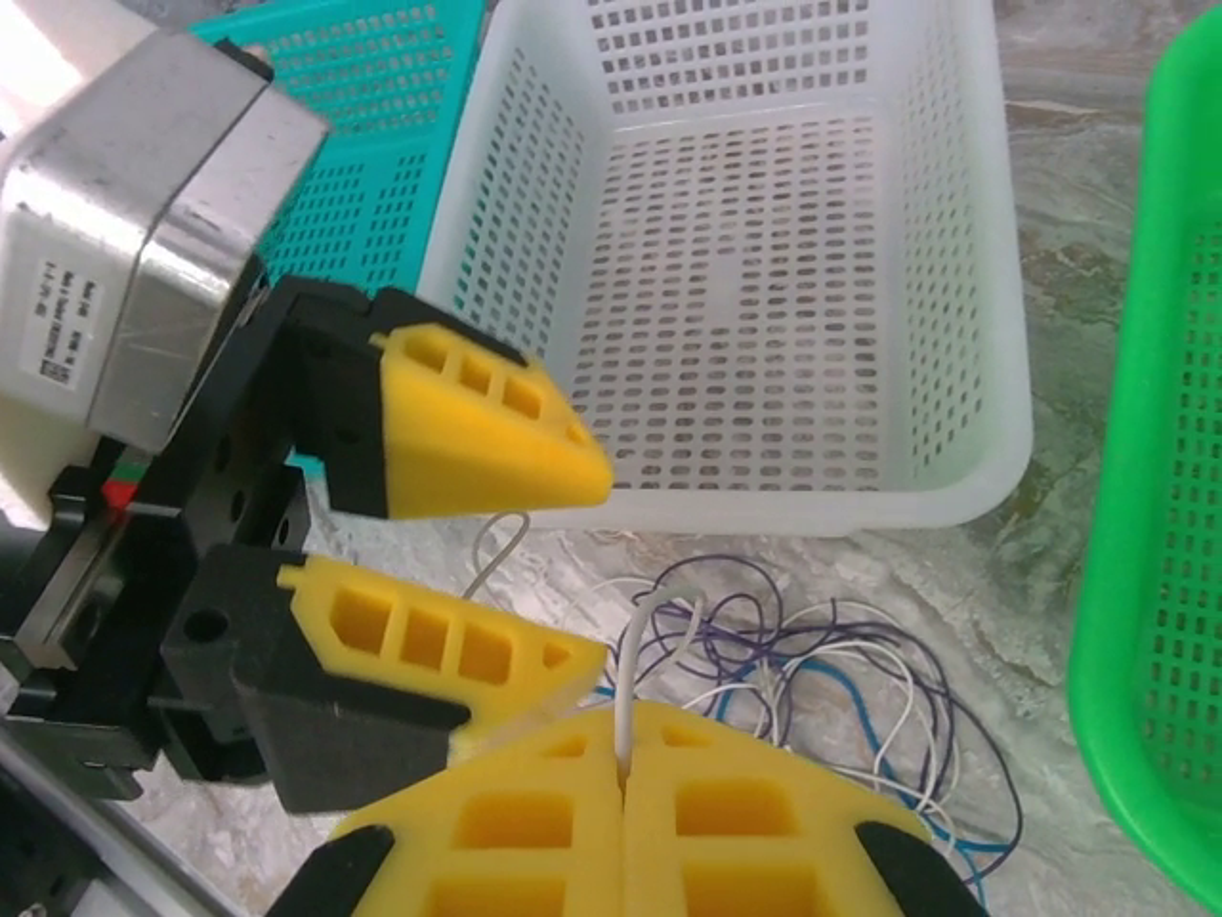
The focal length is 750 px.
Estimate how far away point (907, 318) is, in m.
0.384
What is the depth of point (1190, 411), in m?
0.342
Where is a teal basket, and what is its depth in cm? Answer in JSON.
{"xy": [384, 67], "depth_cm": 52.6}
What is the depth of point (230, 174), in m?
0.091
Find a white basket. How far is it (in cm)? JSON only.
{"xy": [736, 209], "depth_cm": 45.8}
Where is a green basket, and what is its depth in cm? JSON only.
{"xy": [1148, 469], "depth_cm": 25.4}
